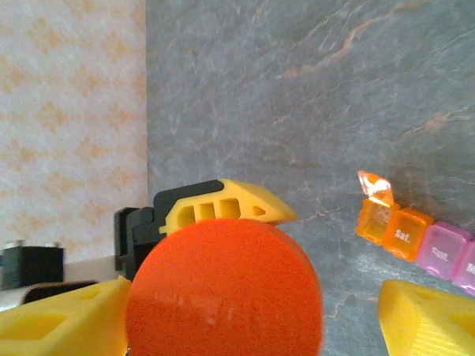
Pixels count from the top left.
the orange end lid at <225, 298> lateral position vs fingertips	0.3 inches left
